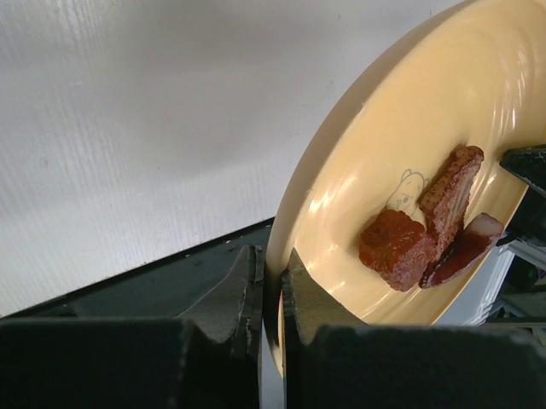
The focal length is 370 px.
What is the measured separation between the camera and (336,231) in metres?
0.168

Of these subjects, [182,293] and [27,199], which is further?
[182,293]

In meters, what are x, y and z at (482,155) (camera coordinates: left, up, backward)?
(-0.114, 0.027, -0.198)

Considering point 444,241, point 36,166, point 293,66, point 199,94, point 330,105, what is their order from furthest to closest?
point 330,105 > point 293,66 > point 199,94 > point 36,166 > point 444,241

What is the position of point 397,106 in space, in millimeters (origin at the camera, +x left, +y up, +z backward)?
(-52, 41, -154)

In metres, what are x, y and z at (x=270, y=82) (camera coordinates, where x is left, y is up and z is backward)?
(0.002, 0.098, -0.297)

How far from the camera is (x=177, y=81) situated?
0.848ft

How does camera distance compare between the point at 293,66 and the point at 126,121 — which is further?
the point at 293,66

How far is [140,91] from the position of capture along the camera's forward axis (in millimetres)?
248

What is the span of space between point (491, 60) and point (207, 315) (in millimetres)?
176

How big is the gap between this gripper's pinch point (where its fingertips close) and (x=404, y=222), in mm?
74

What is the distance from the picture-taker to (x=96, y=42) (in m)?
0.221

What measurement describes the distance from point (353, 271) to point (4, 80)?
0.714 ft

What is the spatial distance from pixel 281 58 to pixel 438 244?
7.27 inches

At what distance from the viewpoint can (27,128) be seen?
8.76 inches

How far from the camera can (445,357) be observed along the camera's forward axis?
3.1cm

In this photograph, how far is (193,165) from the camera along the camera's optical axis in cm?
29.5

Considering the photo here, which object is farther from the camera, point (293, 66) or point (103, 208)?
point (293, 66)

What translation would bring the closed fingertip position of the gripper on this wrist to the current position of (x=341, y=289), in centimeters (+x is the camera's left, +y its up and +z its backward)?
(-3.4, -2.3, -3.8)

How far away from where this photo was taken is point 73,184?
0.252 meters

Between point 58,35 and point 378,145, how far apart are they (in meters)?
0.188

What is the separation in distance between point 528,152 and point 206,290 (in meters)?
0.288

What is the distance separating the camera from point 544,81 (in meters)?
0.190

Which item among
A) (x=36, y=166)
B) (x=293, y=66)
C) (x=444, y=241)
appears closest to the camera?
(x=444, y=241)

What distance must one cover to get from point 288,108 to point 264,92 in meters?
0.030

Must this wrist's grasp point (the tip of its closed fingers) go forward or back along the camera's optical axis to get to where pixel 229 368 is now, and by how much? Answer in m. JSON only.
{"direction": "back", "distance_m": 0.101}

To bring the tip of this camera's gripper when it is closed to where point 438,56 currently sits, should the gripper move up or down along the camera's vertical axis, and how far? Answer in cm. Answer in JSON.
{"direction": "up", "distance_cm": 8.1}
